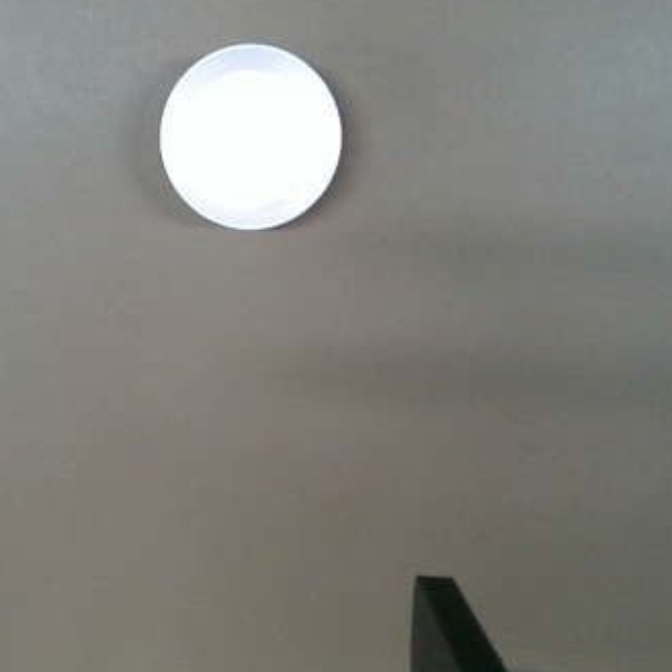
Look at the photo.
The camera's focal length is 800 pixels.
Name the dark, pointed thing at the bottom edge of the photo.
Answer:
A gripper finger
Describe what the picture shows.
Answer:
A round, bright white dish-like object sits on a plain grey-brown surface, with a dark gripper finger poking in at the bottom edge.
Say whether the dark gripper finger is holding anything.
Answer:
No, the visible finger isn't touching any object.
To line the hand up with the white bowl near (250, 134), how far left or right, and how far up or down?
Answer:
right: 2.5cm, then up: 16.0cm
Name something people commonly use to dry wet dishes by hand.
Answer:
A tea towel
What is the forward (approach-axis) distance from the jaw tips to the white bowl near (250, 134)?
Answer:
41.4cm
